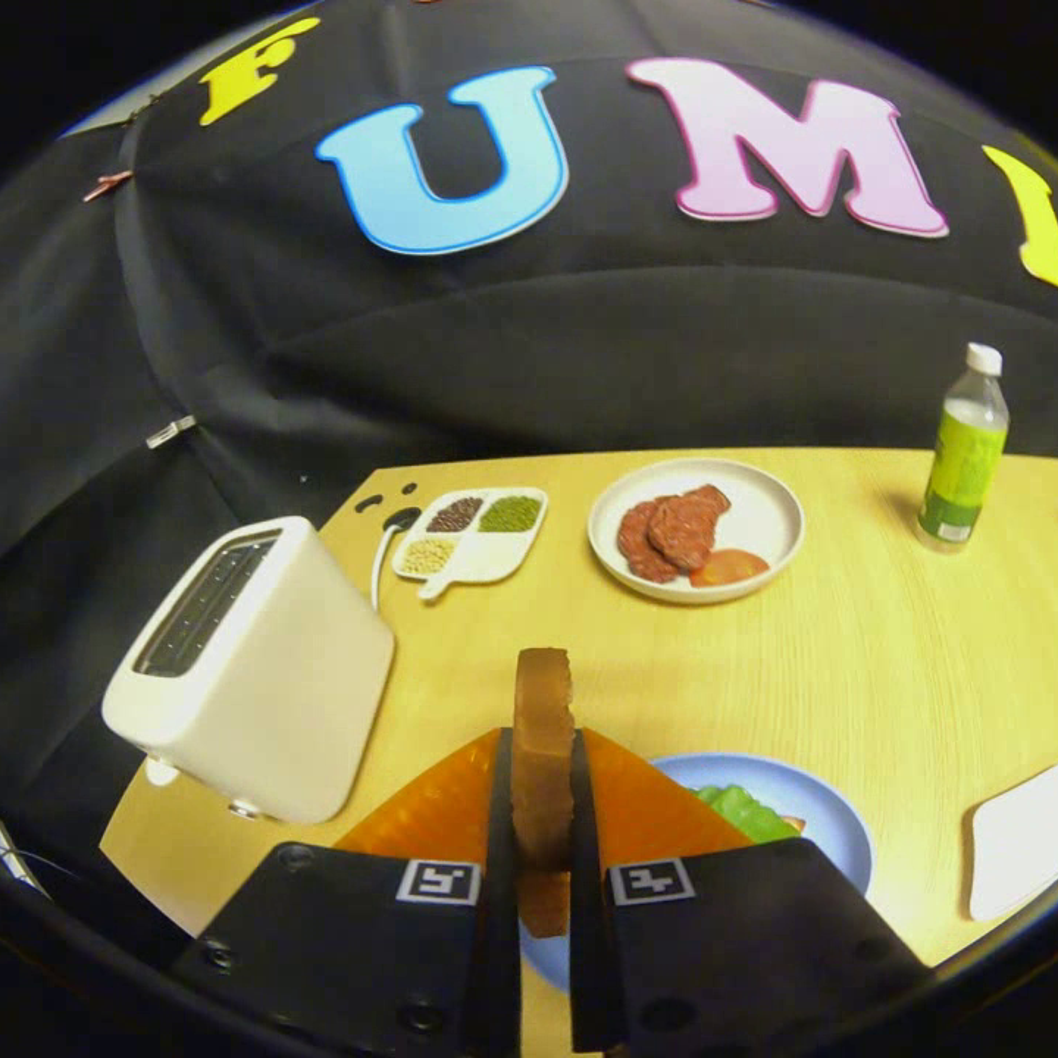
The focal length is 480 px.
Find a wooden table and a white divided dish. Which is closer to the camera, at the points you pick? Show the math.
Wooden table: pixel (919, 661), depth: about 26.6 cm
White divided dish: pixel (515, 551), depth: about 45.4 cm
Comparison: 26.6 < 45.4
Answer: wooden table
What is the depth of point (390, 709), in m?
0.341
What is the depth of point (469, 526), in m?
0.498
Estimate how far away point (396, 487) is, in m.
0.656
